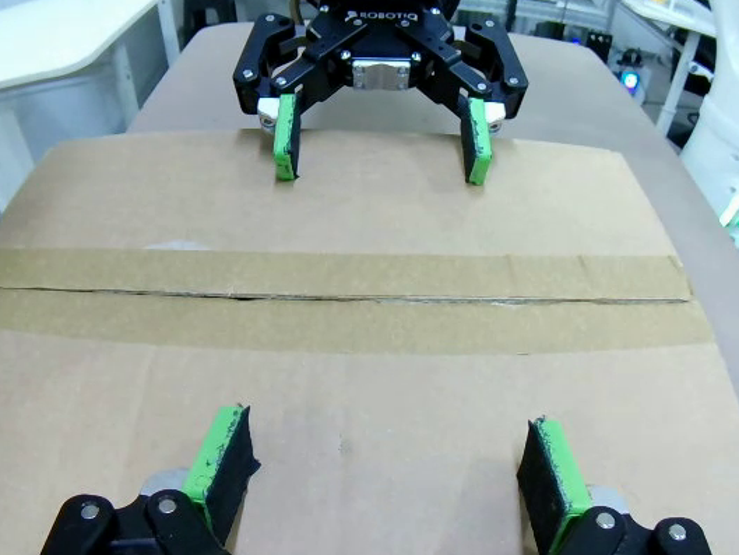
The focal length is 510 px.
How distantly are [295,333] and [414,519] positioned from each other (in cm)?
7.1

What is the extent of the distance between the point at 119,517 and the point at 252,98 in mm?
209

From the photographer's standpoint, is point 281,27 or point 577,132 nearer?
point 281,27

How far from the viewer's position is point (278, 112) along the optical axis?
23.1cm

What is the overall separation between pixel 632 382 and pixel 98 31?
3.378 ft

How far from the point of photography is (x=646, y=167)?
17.60 inches

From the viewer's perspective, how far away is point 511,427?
5.52 inches

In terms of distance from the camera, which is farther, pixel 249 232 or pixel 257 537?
pixel 249 232

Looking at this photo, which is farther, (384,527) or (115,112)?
(115,112)

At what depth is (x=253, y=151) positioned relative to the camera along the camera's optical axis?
0.249m

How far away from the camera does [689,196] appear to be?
1.379ft

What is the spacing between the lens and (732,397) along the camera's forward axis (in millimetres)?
145

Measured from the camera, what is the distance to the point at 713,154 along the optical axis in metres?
0.532

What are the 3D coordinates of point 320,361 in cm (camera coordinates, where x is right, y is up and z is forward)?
(-1.5, -2.6, 15.5)

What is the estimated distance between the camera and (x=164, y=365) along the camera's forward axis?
0.153 m

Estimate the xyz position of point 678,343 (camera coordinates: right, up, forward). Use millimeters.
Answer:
(114, -23, 162)

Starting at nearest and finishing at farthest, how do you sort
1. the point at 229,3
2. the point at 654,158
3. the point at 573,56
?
the point at 654,158, the point at 573,56, the point at 229,3

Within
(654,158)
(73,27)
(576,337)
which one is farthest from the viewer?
(73,27)

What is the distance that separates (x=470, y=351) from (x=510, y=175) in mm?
111

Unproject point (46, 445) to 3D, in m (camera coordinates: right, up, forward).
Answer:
(-0.101, -0.052, 0.129)

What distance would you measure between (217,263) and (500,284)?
108mm

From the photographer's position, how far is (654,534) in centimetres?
8.3

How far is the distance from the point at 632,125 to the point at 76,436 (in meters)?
0.581
